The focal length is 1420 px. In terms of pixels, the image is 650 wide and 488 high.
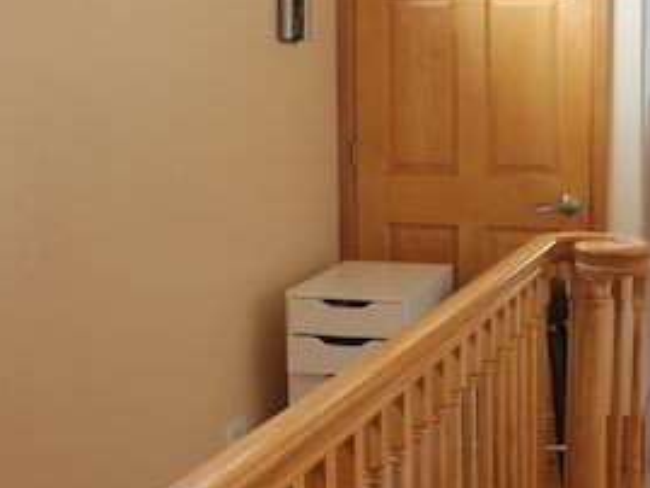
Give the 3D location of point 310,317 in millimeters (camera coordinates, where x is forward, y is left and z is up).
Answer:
(4004, 39, -207)

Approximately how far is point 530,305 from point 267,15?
1.51m

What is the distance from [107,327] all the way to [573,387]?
106cm

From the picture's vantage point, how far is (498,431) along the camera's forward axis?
8.88 ft

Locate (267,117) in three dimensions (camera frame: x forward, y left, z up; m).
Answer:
(4.09, 0.16, 0.36)

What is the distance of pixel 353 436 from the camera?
1.89 metres

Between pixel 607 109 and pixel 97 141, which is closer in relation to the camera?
pixel 97 141

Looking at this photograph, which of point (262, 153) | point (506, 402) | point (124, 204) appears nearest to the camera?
point (506, 402)

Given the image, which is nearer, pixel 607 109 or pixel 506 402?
pixel 506 402

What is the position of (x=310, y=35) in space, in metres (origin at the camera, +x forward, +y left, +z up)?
(4.39, 0.04, 0.64)

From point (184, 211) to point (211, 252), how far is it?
0.20 m

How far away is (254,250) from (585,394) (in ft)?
4.27

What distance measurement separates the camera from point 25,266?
2960mm

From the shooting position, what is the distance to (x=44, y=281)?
3.03m

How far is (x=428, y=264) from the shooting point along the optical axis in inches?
180

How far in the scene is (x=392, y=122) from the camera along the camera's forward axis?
4649 millimetres

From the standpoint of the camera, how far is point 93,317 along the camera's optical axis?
10.6 feet

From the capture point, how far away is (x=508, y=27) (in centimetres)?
451

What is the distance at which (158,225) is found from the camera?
11.4 feet

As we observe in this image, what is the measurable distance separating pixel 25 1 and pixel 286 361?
161 centimetres

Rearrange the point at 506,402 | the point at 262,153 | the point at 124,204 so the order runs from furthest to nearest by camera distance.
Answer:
the point at 262,153
the point at 124,204
the point at 506,402

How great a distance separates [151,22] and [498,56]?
1.48 meters

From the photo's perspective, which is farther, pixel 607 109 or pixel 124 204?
pixel 607 109
